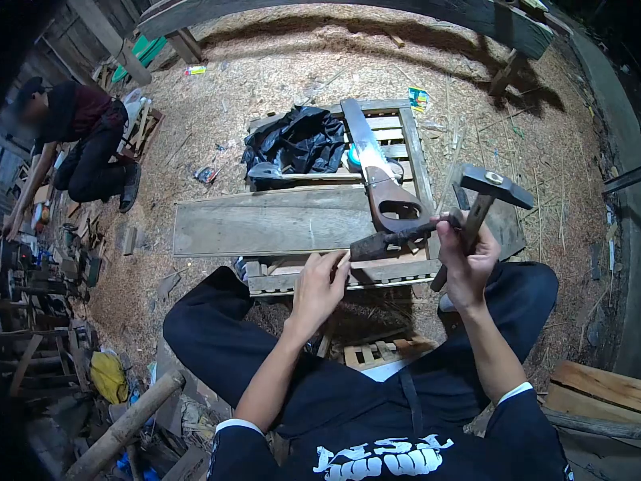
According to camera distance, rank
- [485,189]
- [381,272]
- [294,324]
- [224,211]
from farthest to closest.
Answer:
[224,211], [381,272], [294,324], [485,189]

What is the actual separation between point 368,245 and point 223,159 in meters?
0.865

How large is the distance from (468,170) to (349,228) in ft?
1.004

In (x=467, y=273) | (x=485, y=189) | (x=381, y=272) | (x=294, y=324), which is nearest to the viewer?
(x=485, y=189)

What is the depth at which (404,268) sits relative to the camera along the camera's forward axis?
445 mm

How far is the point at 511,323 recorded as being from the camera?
0.300m

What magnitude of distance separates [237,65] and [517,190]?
1502mm

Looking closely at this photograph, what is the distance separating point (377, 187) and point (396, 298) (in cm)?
48.3

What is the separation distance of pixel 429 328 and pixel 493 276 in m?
0.459

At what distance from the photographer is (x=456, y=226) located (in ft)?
0.736

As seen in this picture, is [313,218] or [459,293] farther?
[313,218]

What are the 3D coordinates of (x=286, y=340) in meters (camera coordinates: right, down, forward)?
(-0.056, 0.153, 0.360)

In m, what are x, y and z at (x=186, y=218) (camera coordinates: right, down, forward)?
(-0.308, -0.052, 0.506)

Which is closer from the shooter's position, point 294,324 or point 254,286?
point 294,324

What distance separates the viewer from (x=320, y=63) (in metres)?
0.989

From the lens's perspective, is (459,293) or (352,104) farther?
(352,104)

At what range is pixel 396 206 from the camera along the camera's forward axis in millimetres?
456

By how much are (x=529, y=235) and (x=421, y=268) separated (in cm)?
74.7

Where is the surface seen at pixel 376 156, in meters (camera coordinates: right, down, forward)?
(0.109, -0.169, 0.467)

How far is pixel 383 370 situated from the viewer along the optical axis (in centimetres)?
49.5

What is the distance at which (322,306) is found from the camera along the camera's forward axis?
14.54 inches

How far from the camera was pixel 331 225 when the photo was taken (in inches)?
18.51

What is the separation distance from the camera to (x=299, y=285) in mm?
399
